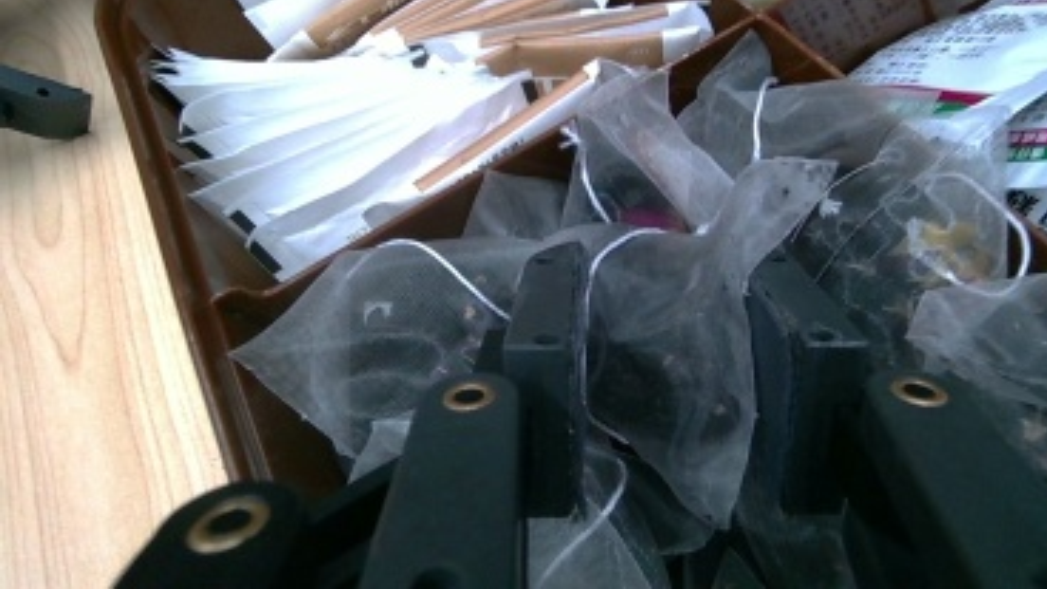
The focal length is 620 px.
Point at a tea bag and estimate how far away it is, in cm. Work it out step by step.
Pixel: (379, 334)
Edge pixels: (298, 408), (487, 239)
Size in the image = sqrt((487 - 298)^2 + (408 - 239)^2) = 254 px
Physical size ≈ 4.2 cm
Distance from the camera = focal length * physical size / size in the image = 620 * 4.2 / 254 = 10.3 cm
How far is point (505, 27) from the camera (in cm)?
14.6
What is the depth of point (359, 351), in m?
0.104
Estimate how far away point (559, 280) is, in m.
0.088
